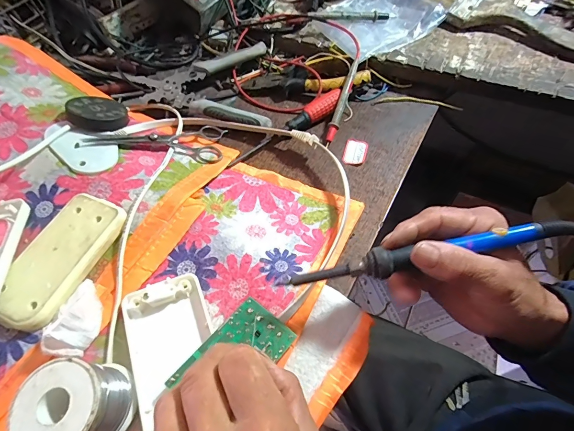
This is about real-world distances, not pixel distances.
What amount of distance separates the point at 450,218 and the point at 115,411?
0.871ft

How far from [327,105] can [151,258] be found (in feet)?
0.851

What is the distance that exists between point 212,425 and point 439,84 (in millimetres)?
432

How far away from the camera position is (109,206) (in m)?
0.299

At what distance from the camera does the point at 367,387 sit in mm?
506

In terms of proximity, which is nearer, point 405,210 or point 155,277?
point 155,277

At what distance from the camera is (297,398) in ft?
0.674

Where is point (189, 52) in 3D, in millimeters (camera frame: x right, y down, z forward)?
(-140, -235, 495)

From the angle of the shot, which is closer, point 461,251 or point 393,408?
point 461,251

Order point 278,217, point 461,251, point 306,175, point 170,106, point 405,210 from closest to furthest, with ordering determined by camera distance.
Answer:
point 461,251
point 278,217
point 306,175
point 170,106
point 405,210

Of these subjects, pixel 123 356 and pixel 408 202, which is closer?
pixel 123 356

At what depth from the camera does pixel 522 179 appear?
3.608 ft

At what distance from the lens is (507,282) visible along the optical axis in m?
0.223

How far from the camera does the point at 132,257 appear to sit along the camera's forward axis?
0.953 ft

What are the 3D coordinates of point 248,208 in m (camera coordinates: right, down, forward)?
(-0.038, -0.007, 0.338)

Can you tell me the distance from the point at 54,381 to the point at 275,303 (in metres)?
0.150

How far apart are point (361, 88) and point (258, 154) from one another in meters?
0.168

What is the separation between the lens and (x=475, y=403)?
45.8 centimetres

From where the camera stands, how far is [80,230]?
28.6cm

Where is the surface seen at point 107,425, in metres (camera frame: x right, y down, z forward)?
(-0.115, 0.135, 0.219)

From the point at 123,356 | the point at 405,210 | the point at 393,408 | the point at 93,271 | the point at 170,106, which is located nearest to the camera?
the point at 123,356

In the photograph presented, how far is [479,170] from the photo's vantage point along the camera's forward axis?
1163 mm

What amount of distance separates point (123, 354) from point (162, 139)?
0.217m
